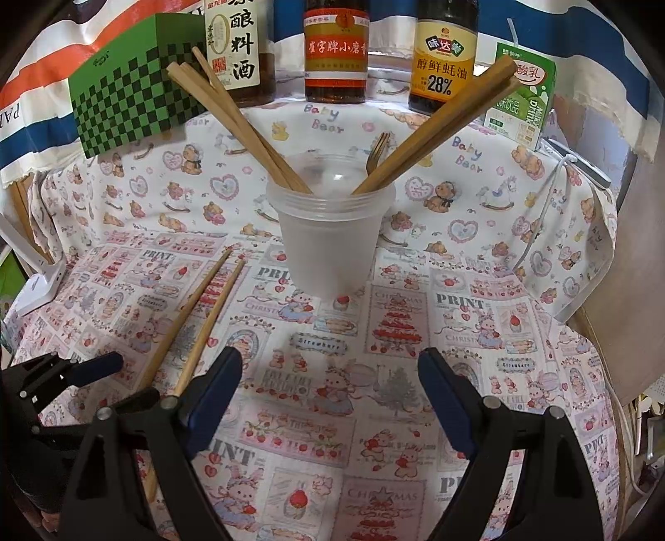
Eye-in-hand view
Comparing how far the spot at x=206, y=440 and the metal fork seen at x=376, y=152 are from the camera, the farther is the metal fork seen at x=376, y=152.
The picture puts the frosted plastic cup seen at x=331, y=241 at a depth of 17 cm.
The scene depth at the spot at x=342, y=289 is 22 cm.
Along the optical axis, the spot at x=417, y=212 is offset behind the spot at x=134, y=384 by 9 cm.
The spot at x=354, y=317 lies at roughly 21 cm from the camera.
